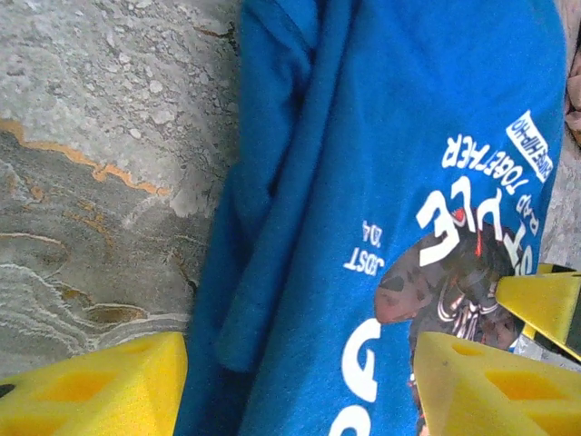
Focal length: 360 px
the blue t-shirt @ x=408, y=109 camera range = 126 mm
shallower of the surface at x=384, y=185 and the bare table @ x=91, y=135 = The bare table @ x=91, y=135
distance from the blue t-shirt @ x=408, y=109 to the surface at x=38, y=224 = 117 mm
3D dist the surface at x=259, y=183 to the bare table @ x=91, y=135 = 45 mm
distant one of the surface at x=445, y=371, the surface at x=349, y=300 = The surface at x=349, y=300
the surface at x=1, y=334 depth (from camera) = 81 mm
